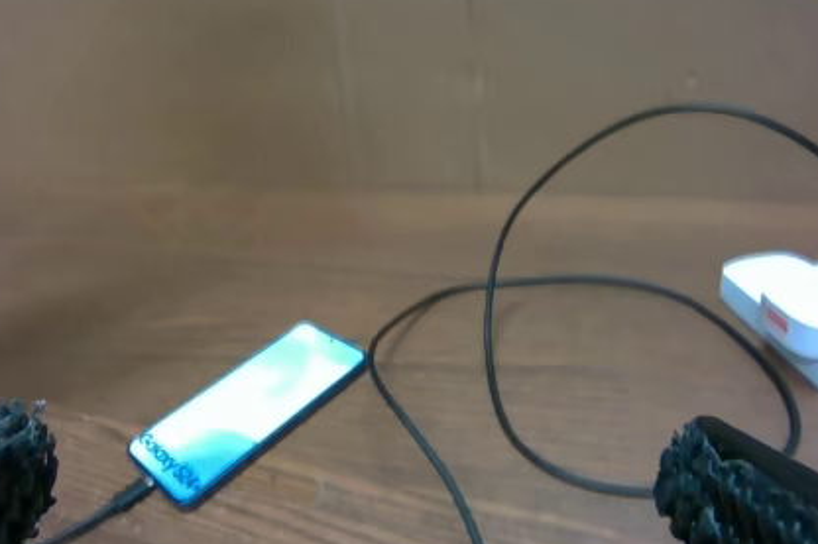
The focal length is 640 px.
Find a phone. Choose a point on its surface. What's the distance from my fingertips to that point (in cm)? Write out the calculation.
Where the fingertips would meet: at (370, 447), depth ≈ 9.5 cm
Phone: at (213, 435), depth ≈ 40.8 cm
Forward = object depth − fingertip depth = 40.8 − 9.5 = 31.3 cm
Right of the fingertips ≈ -10.1 cm
Down from the fingertips ≈ 10.8 cm
Total distance = √(forward² + right² + down²) = √(31.3² + (-10.1)² + 10.8²) = 34.6 cm
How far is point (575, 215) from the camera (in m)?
0.61
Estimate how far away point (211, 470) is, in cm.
38.1
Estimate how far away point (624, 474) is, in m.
0.35
